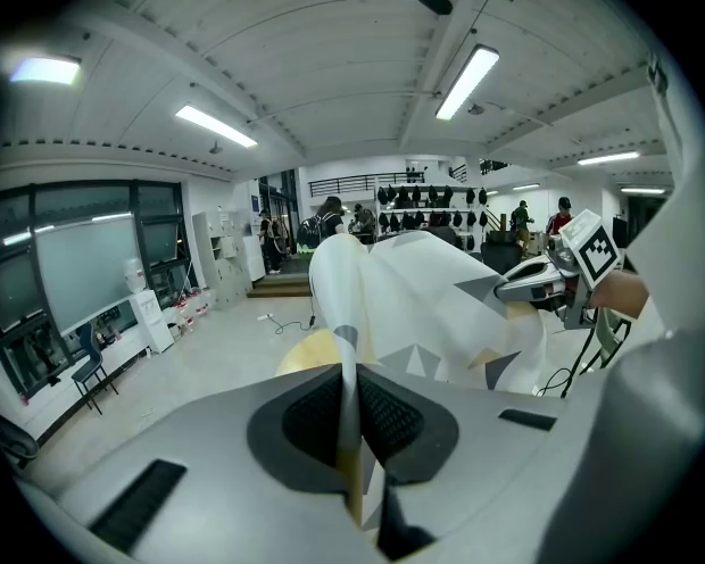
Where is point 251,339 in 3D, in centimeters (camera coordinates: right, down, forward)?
(-129.4, 74.6, 197.4)

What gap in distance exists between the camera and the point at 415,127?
2.289 metres

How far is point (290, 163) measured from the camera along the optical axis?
3062mm

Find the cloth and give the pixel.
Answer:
(423, 300)

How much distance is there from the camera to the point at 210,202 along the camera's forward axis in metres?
2.782

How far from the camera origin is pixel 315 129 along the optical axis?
219.4 centimetres

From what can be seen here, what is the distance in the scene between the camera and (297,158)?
298.7cm

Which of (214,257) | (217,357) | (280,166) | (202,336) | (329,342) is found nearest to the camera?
(329,342)

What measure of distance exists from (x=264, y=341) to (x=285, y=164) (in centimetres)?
345.2

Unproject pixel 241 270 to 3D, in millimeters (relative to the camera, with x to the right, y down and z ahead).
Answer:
(-2336, -246, 3249)

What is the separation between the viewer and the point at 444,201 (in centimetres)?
260.8

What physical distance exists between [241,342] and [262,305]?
3.655 feet

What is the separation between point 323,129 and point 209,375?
147.19 inches

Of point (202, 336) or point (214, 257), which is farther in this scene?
point (214, 257)

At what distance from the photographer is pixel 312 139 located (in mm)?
2508

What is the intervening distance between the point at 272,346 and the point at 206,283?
2.159m

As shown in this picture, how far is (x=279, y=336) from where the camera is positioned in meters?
2.039

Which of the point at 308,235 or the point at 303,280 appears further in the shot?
the point at 303,280
